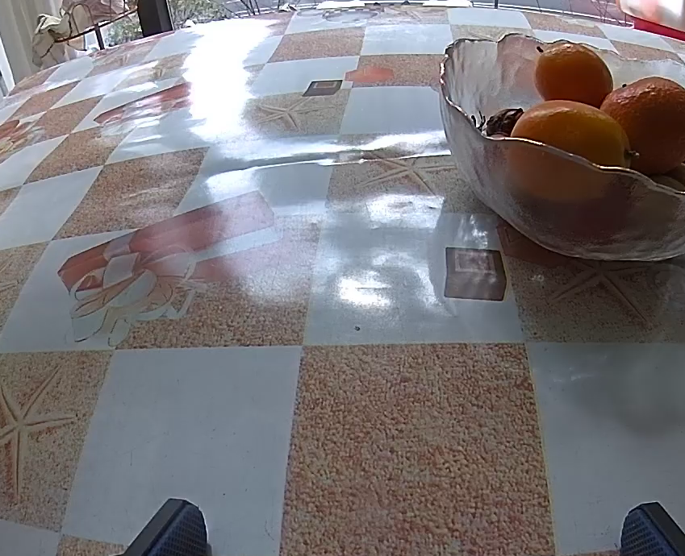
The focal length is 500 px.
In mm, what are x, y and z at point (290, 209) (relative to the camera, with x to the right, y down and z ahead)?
(-21, -27, 197)

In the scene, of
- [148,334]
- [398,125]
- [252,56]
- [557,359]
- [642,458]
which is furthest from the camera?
[252,56]

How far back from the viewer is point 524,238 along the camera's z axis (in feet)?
0.566

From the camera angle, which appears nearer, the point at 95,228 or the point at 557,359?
the point at 557,359

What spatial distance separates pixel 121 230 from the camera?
0.203 metres

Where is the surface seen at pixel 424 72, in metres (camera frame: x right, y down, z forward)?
(0.047, -0.132, 0.293)

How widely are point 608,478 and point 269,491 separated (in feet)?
0.285

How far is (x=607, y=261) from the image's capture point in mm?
161

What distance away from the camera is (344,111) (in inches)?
10.16

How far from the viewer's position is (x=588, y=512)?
0.100m

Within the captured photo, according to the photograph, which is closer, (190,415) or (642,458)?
(642,458)

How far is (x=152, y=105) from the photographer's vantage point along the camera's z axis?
30.6cm

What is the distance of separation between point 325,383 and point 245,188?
10.9 centimetres

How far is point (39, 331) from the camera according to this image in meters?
0.167

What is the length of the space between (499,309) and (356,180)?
0.088m

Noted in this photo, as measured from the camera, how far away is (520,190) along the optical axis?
0.148m

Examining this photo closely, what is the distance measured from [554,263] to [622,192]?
0.044 meters
